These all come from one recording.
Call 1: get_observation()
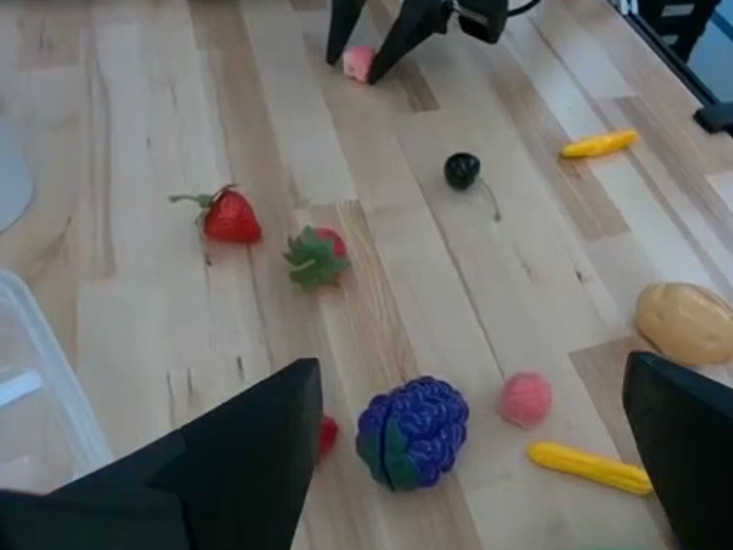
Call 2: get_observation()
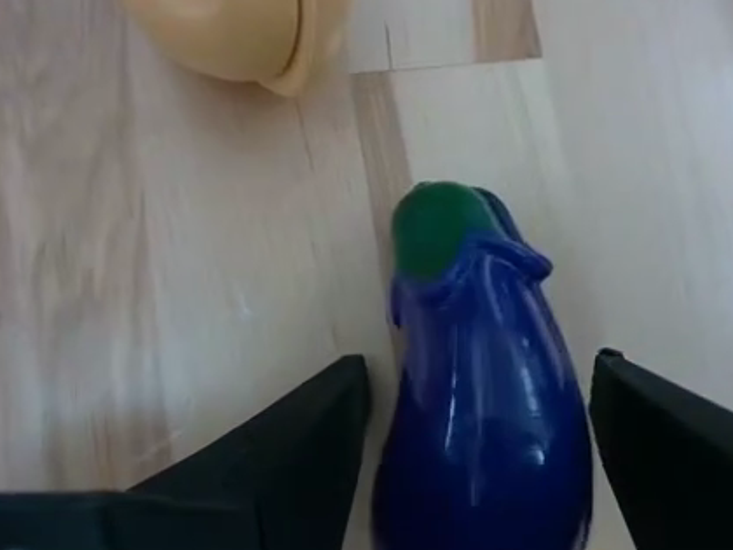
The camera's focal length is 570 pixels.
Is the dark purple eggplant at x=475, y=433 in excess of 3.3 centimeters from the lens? yes
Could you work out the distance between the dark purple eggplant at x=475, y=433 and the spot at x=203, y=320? roughly 5.5 centimeters
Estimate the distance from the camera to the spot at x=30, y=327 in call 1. Close to 26.4 centimeters.
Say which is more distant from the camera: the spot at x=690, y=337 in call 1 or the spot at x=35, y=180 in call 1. The spot at x=35, y=180 in call 1 is the farther one.
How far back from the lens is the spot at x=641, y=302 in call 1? Its depth is about 32.2 centimeters.
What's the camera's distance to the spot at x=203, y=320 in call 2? It's roughly 10.8 centimeters from the lens.
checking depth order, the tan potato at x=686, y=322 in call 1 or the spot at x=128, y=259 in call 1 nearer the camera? The tan potato at x=686, y=322 in call 1, it seems.
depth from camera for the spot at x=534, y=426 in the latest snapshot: The depth is 8.2 centimeters.
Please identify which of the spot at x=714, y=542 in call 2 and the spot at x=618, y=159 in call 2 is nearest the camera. the spot at x=714, y=542 in call 2
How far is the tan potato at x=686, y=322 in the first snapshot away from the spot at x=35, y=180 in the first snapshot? roughly 41.1 centimeters
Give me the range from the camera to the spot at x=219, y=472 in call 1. Somewhere near 6.6 centimeters.
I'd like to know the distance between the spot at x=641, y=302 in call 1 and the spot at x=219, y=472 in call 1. Roughly 31.3 centimeters in a straight line.
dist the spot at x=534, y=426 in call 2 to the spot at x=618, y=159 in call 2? approx 6.5 centimeters
